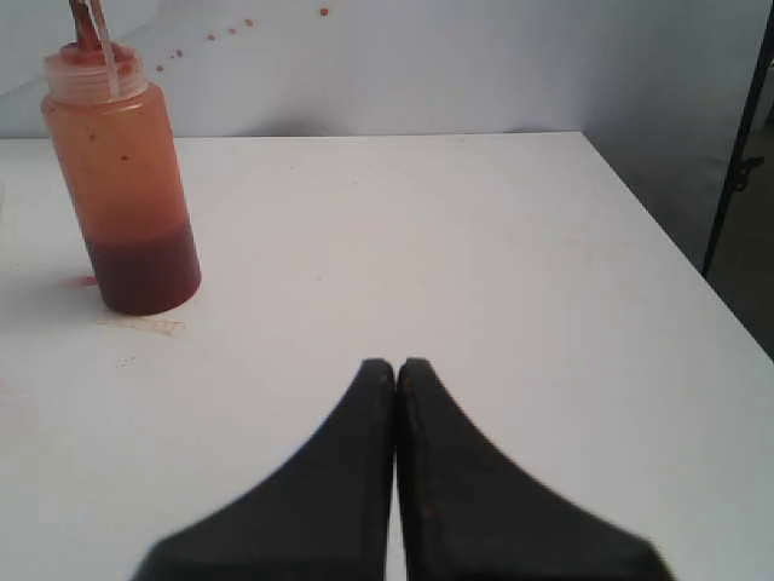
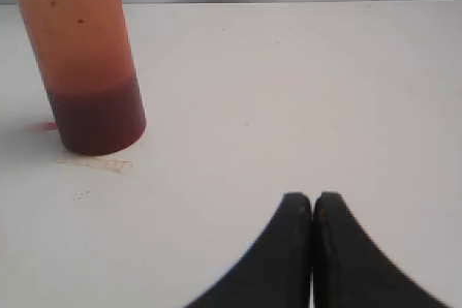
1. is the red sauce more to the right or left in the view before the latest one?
left
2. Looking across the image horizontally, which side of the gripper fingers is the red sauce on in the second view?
left
